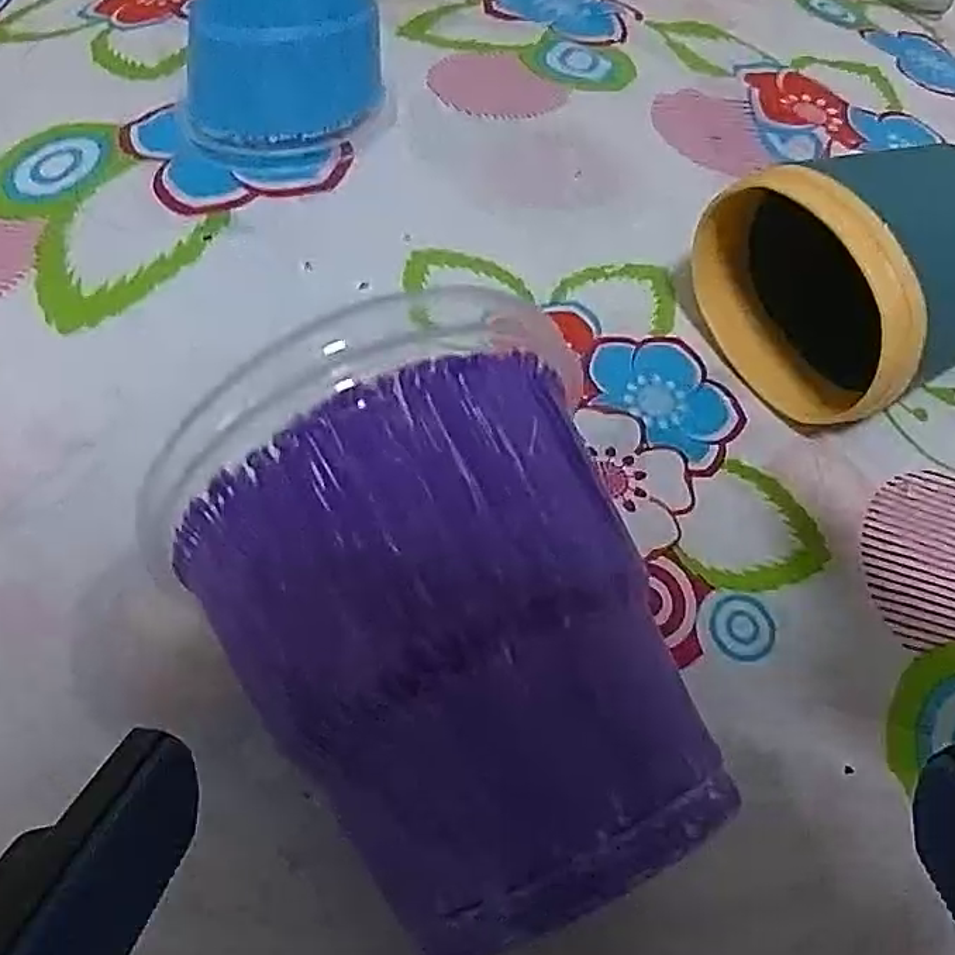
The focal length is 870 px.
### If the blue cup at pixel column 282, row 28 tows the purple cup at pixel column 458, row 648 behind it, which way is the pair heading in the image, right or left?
left

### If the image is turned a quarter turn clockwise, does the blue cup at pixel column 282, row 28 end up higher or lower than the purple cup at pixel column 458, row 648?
higher

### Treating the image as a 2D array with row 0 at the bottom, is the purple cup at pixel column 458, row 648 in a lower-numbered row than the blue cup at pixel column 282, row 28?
yes

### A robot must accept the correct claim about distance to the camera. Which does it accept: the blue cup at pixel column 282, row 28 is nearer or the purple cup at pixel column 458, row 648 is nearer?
the purple cup is nearer

